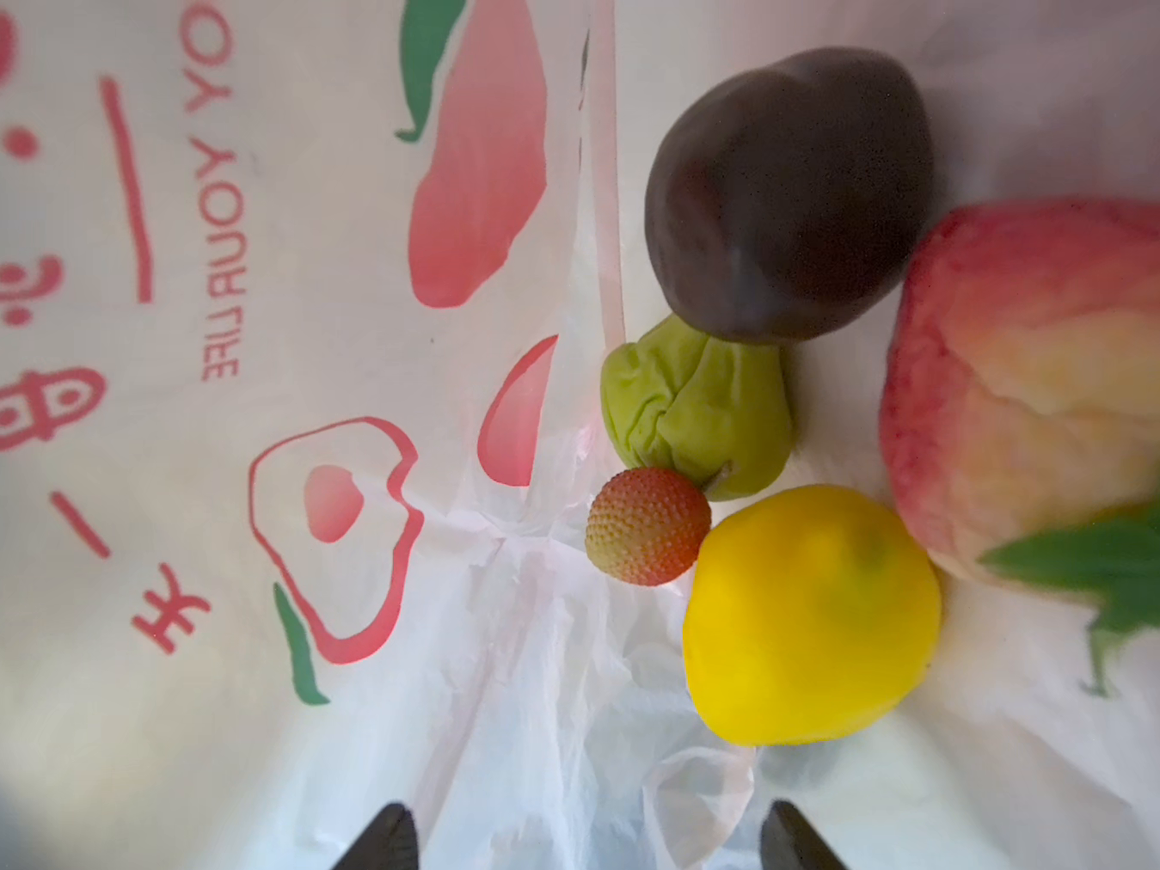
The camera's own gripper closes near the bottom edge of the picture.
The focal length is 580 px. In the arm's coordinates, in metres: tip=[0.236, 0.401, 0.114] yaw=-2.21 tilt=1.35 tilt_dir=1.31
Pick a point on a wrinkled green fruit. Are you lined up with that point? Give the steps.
Wrinkled green fruit: pixel (695, 407)
Where the gripper would land if lowered straight down: (1097, 681)
Offset right in the picture ≈ -0.102 m
Offset up in the picture ≈ -0.009 m, ignoring height (the point only appears above the landing spot because of the viewpoint)
Picture right, in the arm's axes = (cos(yaw), sin(yaw)) = (cos(-2.21), sin(-2.21)) = (-0.597, -0.803)
Picture up, in the arm's axes = (-sin(yaw), cos(yaw)) = (0.803, -0.597)
Move = offset right * picture right + offset up * picture up = -0.102 * (-0.597, -0.803) + (-0.009) * (0.803, -0.597) = (0.054, 0.087) m
Goal = tip + move = (0.236, 0.401) + (0.054, 0.087) = (0.290, 0.488) m
Distance to move = sqrt(0.054^2 + 0.087^2) = 0.102 m
Lined up (within 0.02 m)? 0.102 >= 0.02, so no
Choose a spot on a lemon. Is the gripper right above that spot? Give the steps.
Lemon: pixel (811, 615)
Where the gripper would land if lowered straight down: (1097, 681)
Offset right in the picture ≈ -0.032 m
Offset up in the picture ≈ -0.012 m, ignoring height (the point only appears above the landing spot because of the viewpoint)
Picture right, in the arm's axes = (cos(yaw), sin(yaw)) = (cos(-2.21), sin(-2.21)) = (-0.597, -0.803)
Picture up, in the arm's axes = (-sin(yaw), cos(yaw)) = (0.803, -0.597)
Move = offset right * picture right + offset up * picture up = -0.032 * (-0.597, -0.803) + (-0.012) * (0.803, -0.597) = (0.009, 0.033) m
Goal = tip + move = (0.236, 0.401) + (0.009, 0.033) = (0.245, 0.434) m
Distance to move = sqrt(0.009^2 + 0.033^2) = 0.034 m
Lined up (within 0.02 m)? 0.034 >= 0.02, so no
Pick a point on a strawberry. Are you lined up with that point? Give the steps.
Strawberry: pixel (645, 527)
Where the gripper would land if lowered straight down: (1097, 681)
Offset right in the picture ≈ -0.080 m
Offset up in the picture ≈ -0.031 m, ignoring height (the point only appears above the landing spot because of the viewpoint)
Picture right, in the arm's axes = (cos(yaw), sin(yaw)) = (cos(-2.21), sin(-2.21)) = (-0.597, -0.803)
Picture up, in the arm's axes = (-sin(yaw), cos(yaw)) = (0.803, -0.597)
Move = offset right * picture right + offset up * picture up = -0.080 * (-0.597, -0.803) + (-0.031) * (0.803, -0.597) = (0.023, 0.083) m
Goal = tip + move = (0.236, 0.401) + (0.023, 0.083) = (0.259, 0.484) m
Distance to move = sqrt(0.023^2 + 0.083^2) = 0.086 m
Lined up (within 0.02 m)? 0.086 >= 0.02, so no
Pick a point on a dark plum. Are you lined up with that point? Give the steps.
Dark plum: pixel (785, 192)
Where the gripper would land if lowered straight down: (1097, 681)
Offset right in the picture ≈ -0.084 m
Offset up in the picture ≈ 0.057 m
Picture right, in the arm's axes = (cos(yaw), sin(yaw)) = (cos(-2.21), sin(-2.21)) = (-0.597, -0.803)
Picture up, in the arm's axes = (-sin(yaw), cos(yaw)) = (0.803, -0.597)
Move = offset right * picture right + offset up * picture up = -0.084 * (-0.597, -0.803) + 0.057 * (0.803, -0.597) = (0.096, 0.033) m
Goal = tip + move = (0.236, 0.401) + (0.096, 0.033) = (0.332, 0.434) m
Distance to move = sqrt(0.096^2 + 0.033^2) = 0.102 m
Lined up (within 0.02 m)? 0.102 >= 0.02, so no
